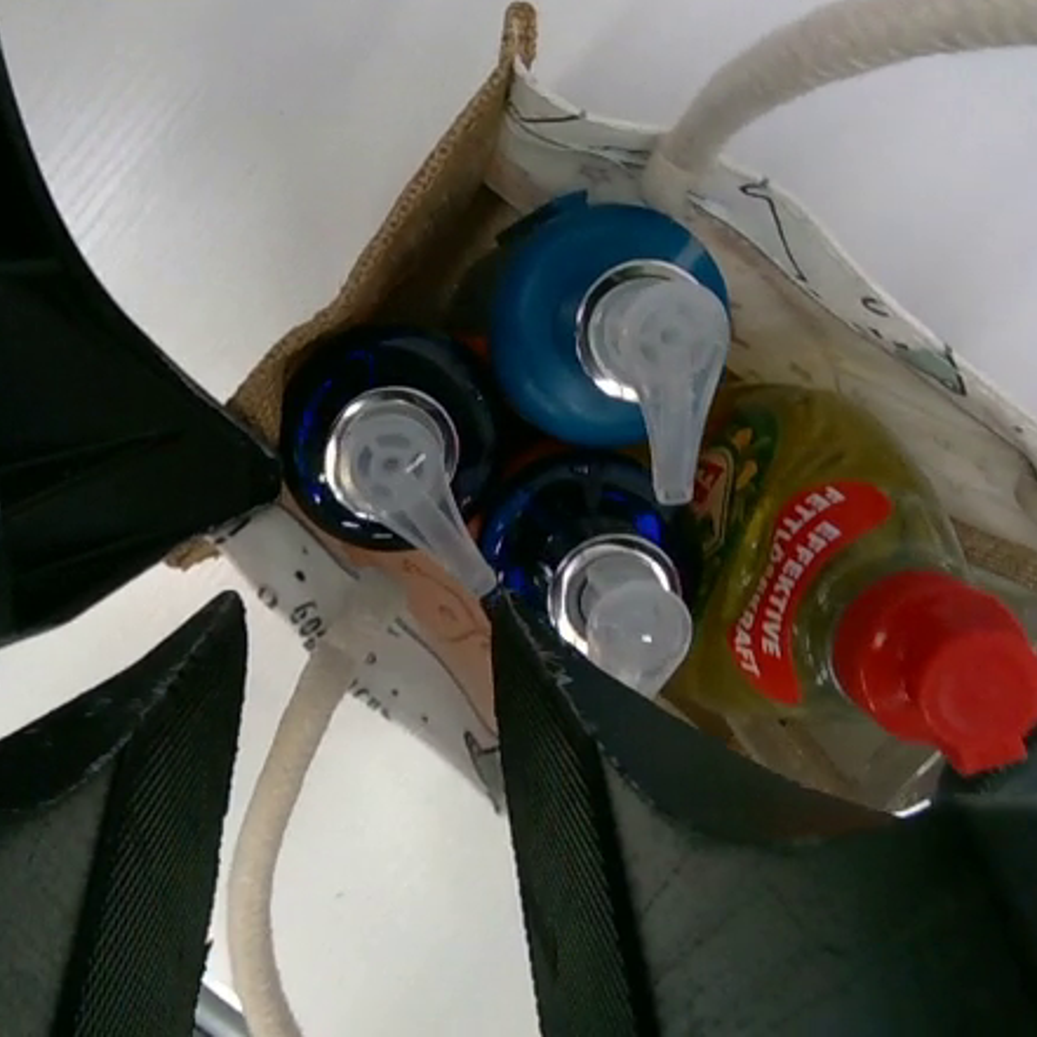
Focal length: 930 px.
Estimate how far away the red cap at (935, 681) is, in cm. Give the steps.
Physical span: about 2.8 cm
Edge pixels: (904, 737), (985, 594)
Span in the image = sqrt((985 - 904)^2 + (737 - 594)^2) = 164 px
Distance = focal length * physical span / span in the image = 930 * 2.8 / 164 = 15.9 cm
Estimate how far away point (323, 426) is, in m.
0.200
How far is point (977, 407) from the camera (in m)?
0.190
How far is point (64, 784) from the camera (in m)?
0.075
